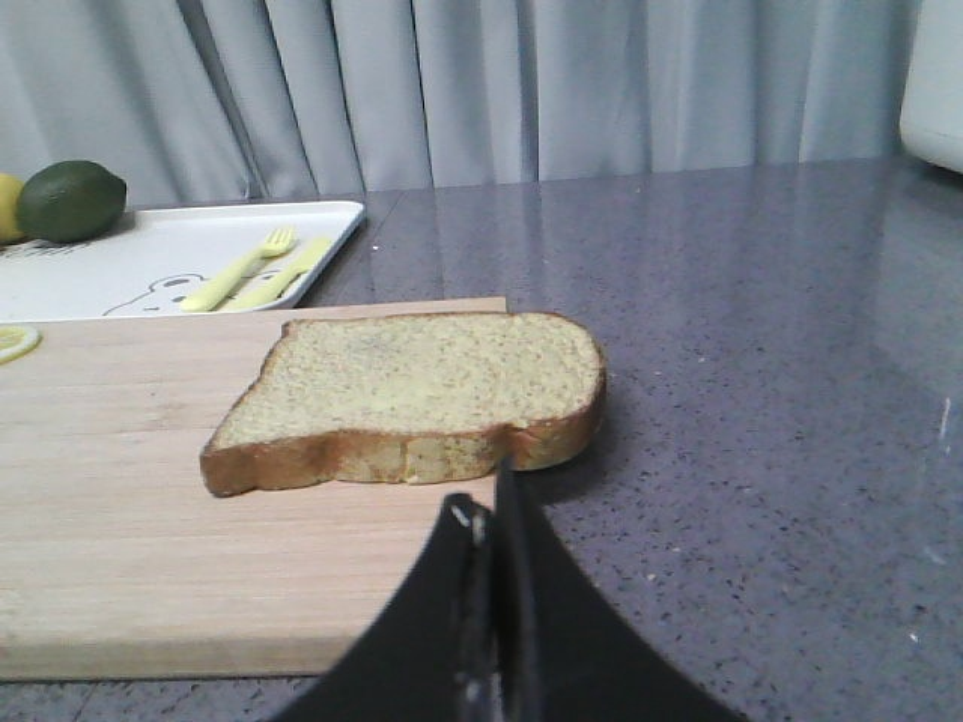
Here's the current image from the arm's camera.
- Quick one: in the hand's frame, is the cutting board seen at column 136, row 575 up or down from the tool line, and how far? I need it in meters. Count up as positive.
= -0.073
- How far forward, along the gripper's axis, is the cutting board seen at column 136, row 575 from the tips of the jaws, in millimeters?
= 87
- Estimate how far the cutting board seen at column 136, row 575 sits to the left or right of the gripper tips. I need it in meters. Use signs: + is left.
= 0.106
